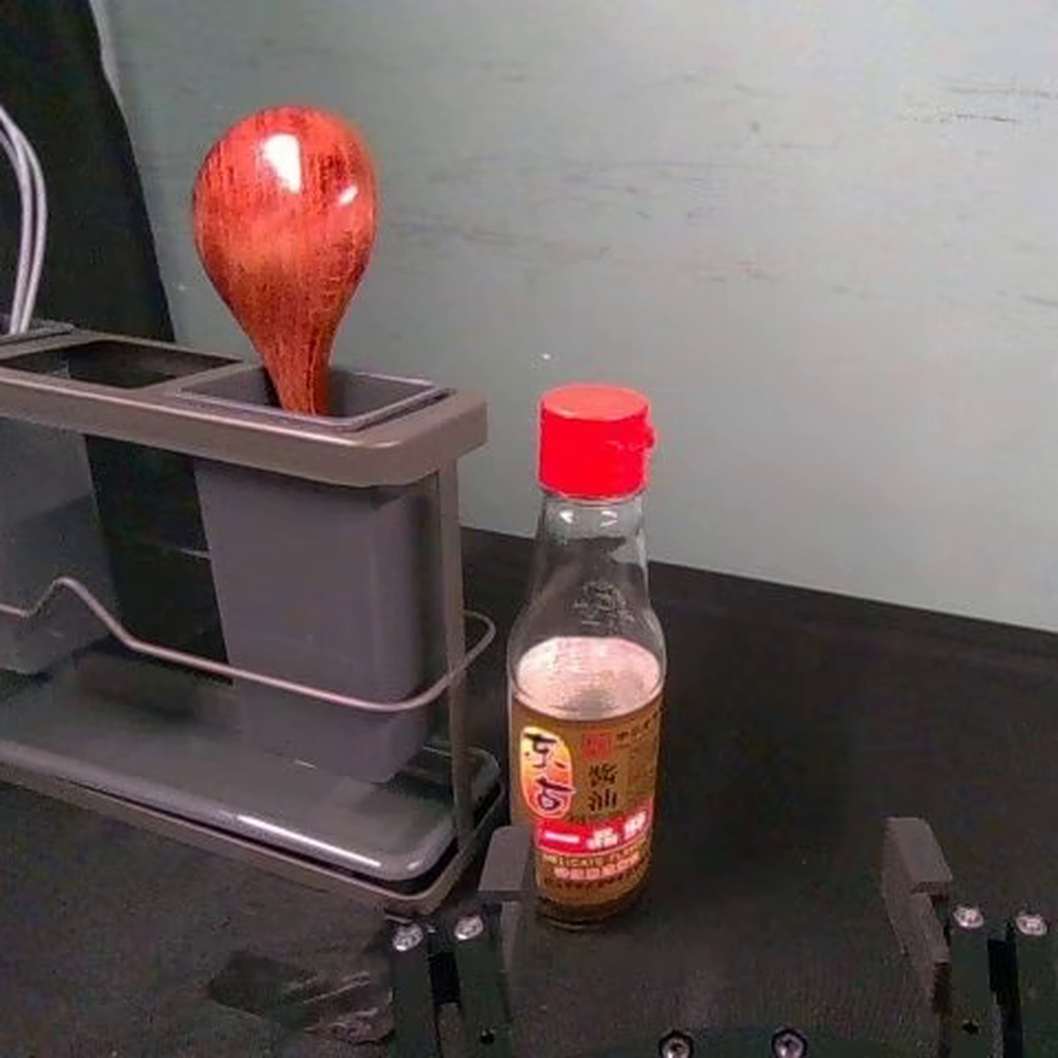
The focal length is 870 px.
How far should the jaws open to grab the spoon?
Side to side, the width of the spoon is about 4.8cm.
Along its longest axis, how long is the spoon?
In the real world, the longest dimension of the spoon is about 6.9cm.
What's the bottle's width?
The estimated width of the bottle is 4.5cm.
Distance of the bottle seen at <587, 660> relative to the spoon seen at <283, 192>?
Straight-line distance, the spoon seen at <283, 192> to the bottle seen at <587, 660>: 15.6cm.
